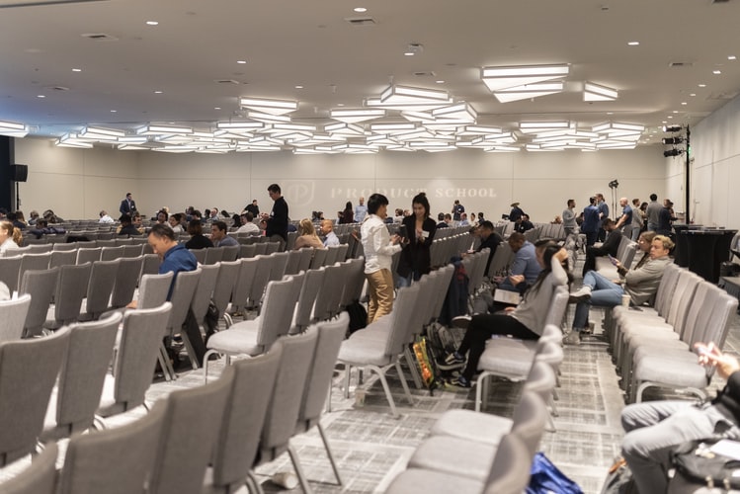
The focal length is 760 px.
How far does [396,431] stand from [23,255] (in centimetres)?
517

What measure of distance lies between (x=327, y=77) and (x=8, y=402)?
12.9 meters

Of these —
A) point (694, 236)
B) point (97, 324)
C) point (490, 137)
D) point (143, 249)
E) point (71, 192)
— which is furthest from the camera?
point (71, 192)

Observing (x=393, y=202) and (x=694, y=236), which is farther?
(x=393, y=202)

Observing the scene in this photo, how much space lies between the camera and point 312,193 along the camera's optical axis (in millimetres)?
37219

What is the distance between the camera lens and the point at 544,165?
33875 mm

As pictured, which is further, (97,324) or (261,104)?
(261,104)

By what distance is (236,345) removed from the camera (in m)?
6.04

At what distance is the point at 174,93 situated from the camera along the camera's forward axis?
18.2 meters

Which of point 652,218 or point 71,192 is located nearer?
point 652,218

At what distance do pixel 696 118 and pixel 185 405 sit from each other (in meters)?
23.2

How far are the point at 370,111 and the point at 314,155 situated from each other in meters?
18.2

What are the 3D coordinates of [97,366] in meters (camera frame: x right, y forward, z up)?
(-1.43, 3.96, -0.62)

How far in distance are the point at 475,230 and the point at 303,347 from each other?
349 inches

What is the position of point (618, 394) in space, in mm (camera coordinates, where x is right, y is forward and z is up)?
(2162, 6586, -1283)

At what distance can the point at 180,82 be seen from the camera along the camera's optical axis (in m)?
16.4

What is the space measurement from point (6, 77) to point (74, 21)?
648 cm

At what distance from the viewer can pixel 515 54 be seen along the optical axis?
508 inches

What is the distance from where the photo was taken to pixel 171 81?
53.6 ft

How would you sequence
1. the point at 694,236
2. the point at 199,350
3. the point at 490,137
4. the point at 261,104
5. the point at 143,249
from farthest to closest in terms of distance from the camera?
the point at 490,137 → the point at 261,104 → the point at 694,236 → the point at 143,249 → the point at 199,350

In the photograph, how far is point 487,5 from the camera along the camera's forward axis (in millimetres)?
9633

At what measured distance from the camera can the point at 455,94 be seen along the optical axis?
17844 millimetres

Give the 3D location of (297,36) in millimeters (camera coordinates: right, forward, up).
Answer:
(-1105, 11617, 3232)
